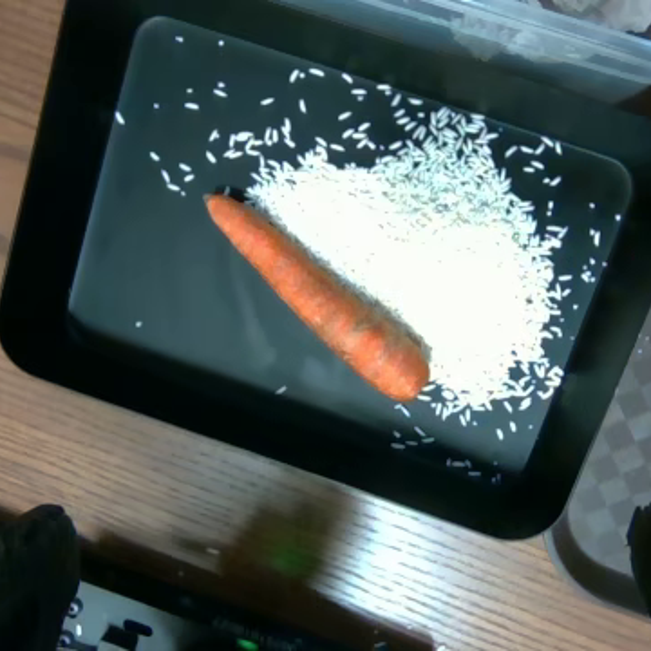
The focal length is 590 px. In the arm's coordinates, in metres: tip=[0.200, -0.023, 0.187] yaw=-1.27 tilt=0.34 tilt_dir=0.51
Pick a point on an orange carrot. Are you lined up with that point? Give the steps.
Orange carrot: at (367, 340)
Spot straight below the gripper: (375, 353)
Offset right in the picture ≈ -0.003 m
Offset up in the picture ≈ 0.006 m
Picture right, in the arm's axes = (cos(yaw), sin(yaw)) = (cos(-1.27), sin(-1.27)) = (0.296, -0.955)
Picture up, in the arm's axes = (-sin(yaw), cos(yaw)) = (0.955, 0.296)
Move = offset right × picture right + offset up × picture up = -0.003 × (0.296, -0.955) + 0.006 × (0.955, 0.296) = (0.005, 0.005) m
Goal = tip + move = (0.200, -0.023) + (0.005, 0.005) = (0.205, -0.018) m
Length of the move = √(0.005² + 0.005²) = 0.007 m
Lined up (within 0.02 m)? 0.007 < 0.02, so yes
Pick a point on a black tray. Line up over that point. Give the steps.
Black tray: at (125, 322)
Spot straight below the gripper: (375, 353)
Offset right in the picture ≈ -0.130 m
Offset up in the picture ≈ 0.010 m
Picture right, in the arm's axes = (cos(yaw), sin(yaw)) = (cos(-1.27), sin(-1.27)) = (0.296, -0.955)
Picture up, in the arm's axes = (-sin(yaw), cos(yaw)) = (0.955, 0.296)
Move = offset right × picture right + offset up × picture up = -0.130 × (0.296, -0.955) + 0.010 × (0.955, 0.296) = (-0.029, 0.127) m
Goal = tip + move = (0.200, -0.023) + (-0.029, 0.127) = (0.171, 0.104) m
Length of the move = √((-0.029)² + 0.127²) = 0.130 m
Lined up already (within 0.02 m)? 0.130 ≥ 0.02, so no
